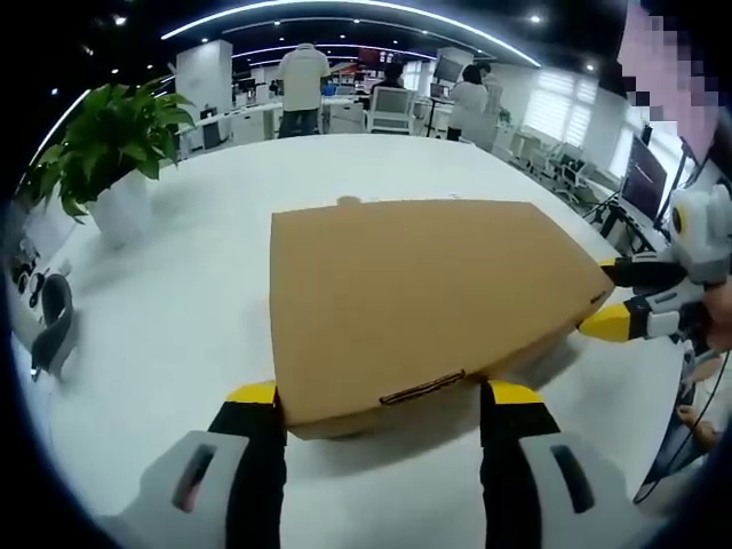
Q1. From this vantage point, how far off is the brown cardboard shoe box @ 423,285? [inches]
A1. 5.0 inches from the camera.

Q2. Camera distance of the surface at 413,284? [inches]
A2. Approximately 5.0 inches.

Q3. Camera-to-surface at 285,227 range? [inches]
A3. The depth is 6.0 inches.

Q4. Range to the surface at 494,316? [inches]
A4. About 4.6 inches from the camera.

